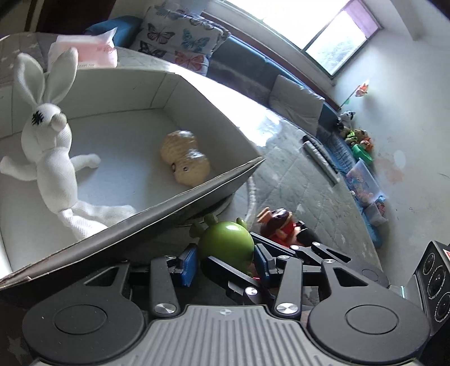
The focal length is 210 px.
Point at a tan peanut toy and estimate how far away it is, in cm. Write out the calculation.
Position in the image: (185, 157)
Endpoints: (170, 167), (198, 150)
Size in the image = √((198 - 170)² + (167 - 150)²) = 33 px
Real size ≈ 3.6 cm
Distance = focal length × real size / size in the image = 210 × 3.6 / 33 = 22.9 cm
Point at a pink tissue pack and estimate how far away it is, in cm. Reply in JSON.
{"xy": [90, 54], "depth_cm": 21.0}
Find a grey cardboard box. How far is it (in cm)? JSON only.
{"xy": [157, 217], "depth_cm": 12.1}
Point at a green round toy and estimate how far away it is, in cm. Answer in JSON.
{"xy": [226, 243], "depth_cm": 14.6}
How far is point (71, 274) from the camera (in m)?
0.083
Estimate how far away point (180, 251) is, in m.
0.195
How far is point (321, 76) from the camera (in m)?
2.280
